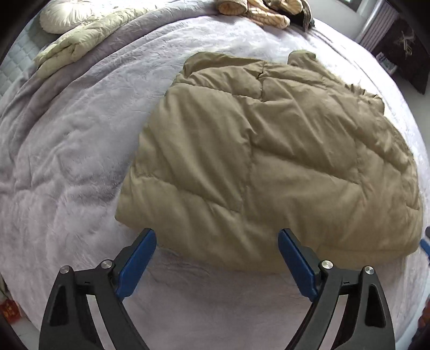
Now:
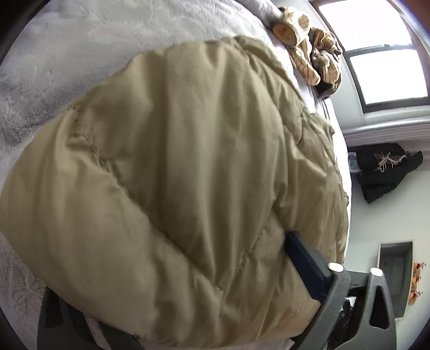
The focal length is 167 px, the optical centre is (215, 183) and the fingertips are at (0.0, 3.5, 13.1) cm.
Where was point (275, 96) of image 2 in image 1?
[222, 84]
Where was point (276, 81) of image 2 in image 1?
[219, 74]
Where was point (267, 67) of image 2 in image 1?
[209, 70]
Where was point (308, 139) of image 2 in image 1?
[267, 87]
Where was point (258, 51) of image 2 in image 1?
[200, 64]
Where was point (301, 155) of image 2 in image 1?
[257, 103]
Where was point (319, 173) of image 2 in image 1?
[282, 103]
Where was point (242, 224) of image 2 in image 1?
[226, 166]
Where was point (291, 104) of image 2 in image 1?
[237, 78]
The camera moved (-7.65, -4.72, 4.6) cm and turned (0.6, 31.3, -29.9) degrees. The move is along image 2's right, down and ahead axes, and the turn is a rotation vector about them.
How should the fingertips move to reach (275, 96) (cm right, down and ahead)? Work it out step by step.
In image 1: (222, 84)
Lens distortion: significant, but it mostly cancels in the depth
With the camera's turn undone = (222, 84) rotated by (-0.6, -31.3, 29.9) degrees = (182, 75)
Parallax in x = 182 - 275 = -93 px
Pixels from centre = 182 - 215 = -33 px
Depth = (focal length × move right - pixels from centre × move ahead) / parallax = (167 × (-7.65) - (-33) × 4.6) / (-93) = (-1277.55 - (-151.8)) / (-93) = -1125.75 / (-93) = 12.1 cm
Right of the camera ≈ 5.1 cm
Down from the camera ≈ -7.3 cm
Offset = (right, down, depth) - fingertips = (5.1, -7.3, 12.1) - (0.0, 3.5, 13.1) = (5.1, -10.8, -1.0) cm
Between the fingers? no
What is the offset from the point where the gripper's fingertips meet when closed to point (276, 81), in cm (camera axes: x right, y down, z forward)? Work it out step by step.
In image 1: (219, 74)
Lens distortion: significant, but it mostly cancels in the depth
With the camera's turn undone = (219, 74) rotated by (-0.6, -31.3, 29.9) degrees = (185, 65)
Parallax in x = 185 - 276 = -91 px
Pixels from centre = 185 - 215 = -30 px
Depth = (focal length × move right - pixels from centre × move ahead) / parallax = (167 × (-7.65) - (-30) × 4.6) / (-91) = (-1277.55 - (-138)) / (-91) = -1139.55 / (-91) = 12.5 cm
Right of the camera ≈ 5.6 cm
Down from the camera ≈ -9.4 cm
Offset = (right, down, depth) - fingertips = (5.6, -9.4, 12.5) - (0.0, 3.5, 13.1) = (5.6, -12.9, -0.6) cm
Between the fingers? no
